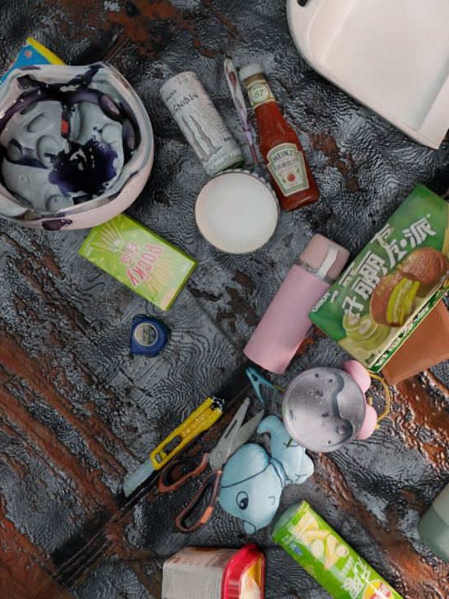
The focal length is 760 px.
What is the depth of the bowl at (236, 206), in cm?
106.0
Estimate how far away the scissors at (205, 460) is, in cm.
110.5
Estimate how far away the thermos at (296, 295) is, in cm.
105.6
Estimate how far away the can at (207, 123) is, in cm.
106.9
